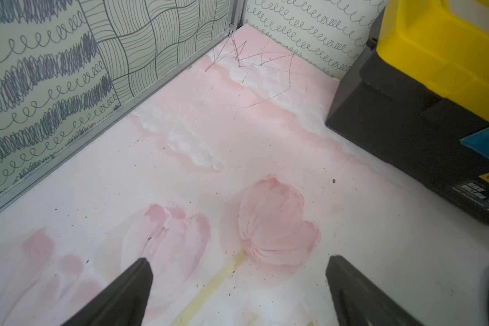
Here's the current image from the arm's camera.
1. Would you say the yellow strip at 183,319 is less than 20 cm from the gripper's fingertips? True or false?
True
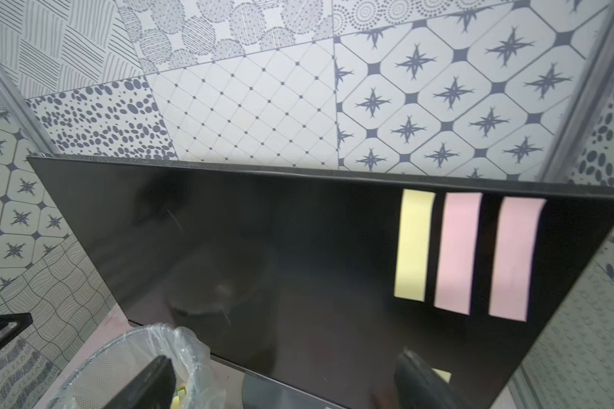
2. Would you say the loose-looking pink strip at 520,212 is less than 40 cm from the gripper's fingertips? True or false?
True
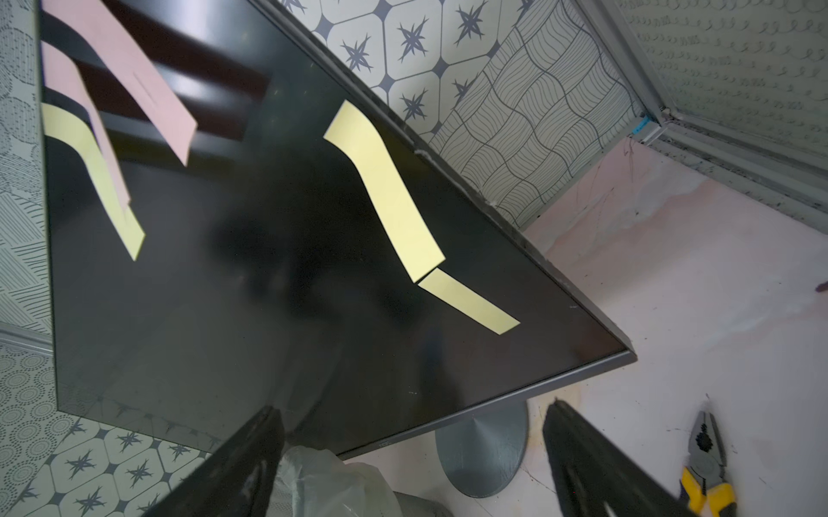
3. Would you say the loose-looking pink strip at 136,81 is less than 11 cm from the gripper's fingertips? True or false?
False
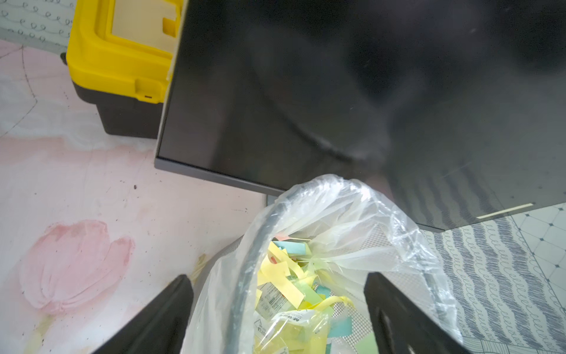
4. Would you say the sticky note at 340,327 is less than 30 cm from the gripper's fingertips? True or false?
True
